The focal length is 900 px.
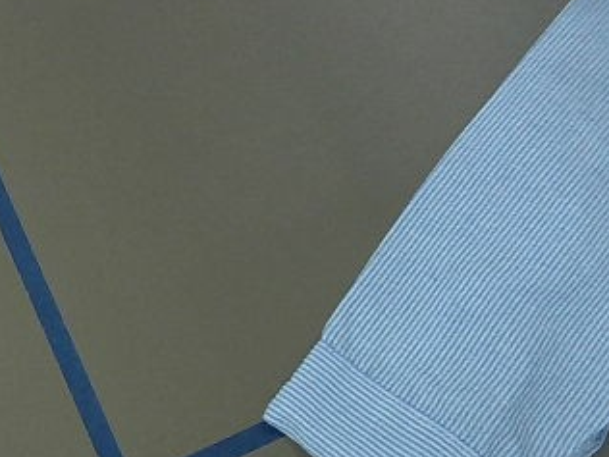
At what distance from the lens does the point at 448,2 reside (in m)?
0.463

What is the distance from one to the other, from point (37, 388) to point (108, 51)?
16.8 cm

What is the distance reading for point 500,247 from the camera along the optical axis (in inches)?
16.54

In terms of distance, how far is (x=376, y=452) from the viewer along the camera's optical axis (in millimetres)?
382

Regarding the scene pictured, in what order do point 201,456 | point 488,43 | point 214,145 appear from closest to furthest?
point 201,456 → point 214,145 → point 488,43

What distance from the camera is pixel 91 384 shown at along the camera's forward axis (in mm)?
387

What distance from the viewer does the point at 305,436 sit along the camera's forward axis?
0.384m

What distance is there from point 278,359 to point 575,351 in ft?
0.425

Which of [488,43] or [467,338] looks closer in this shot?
[467,338]

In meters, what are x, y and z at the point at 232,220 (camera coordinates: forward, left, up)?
(0.418, 0.034, 0.004)

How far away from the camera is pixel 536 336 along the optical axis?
1.333 ft

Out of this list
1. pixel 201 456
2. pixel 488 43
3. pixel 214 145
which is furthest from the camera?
pixel 488 43

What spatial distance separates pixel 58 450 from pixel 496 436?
189mm

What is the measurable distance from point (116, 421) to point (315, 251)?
11.9 centimetres

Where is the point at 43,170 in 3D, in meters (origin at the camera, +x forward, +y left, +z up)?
(0.418, 0.123, 0.028)

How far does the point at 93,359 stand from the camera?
0.391m

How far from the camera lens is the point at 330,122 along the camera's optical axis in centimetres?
43.8

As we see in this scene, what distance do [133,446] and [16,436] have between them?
52mm

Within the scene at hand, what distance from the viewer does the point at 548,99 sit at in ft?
1.470

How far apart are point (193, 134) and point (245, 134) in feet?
0.081

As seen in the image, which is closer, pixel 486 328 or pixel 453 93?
pixel 486 328

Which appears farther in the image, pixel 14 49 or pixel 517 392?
pixel 14 49

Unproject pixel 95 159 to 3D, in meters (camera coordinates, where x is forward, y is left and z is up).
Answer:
(0.422, 0.099, 0.033)
